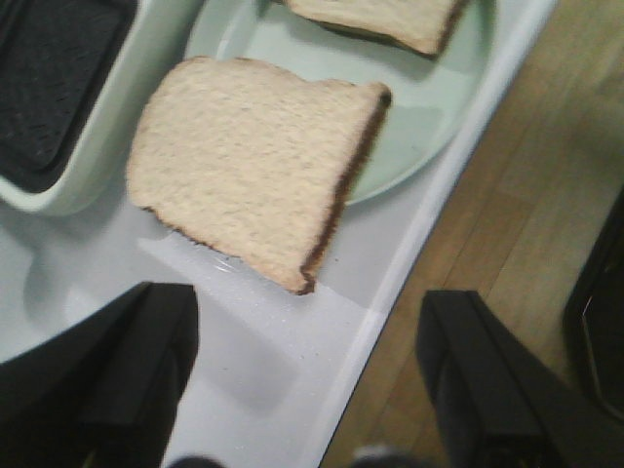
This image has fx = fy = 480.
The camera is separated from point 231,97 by 10.4 in.
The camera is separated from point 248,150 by 9.9 in.
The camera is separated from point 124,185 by 13.3 in.
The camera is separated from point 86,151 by 11.0 in.
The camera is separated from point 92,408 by 2.9 in.
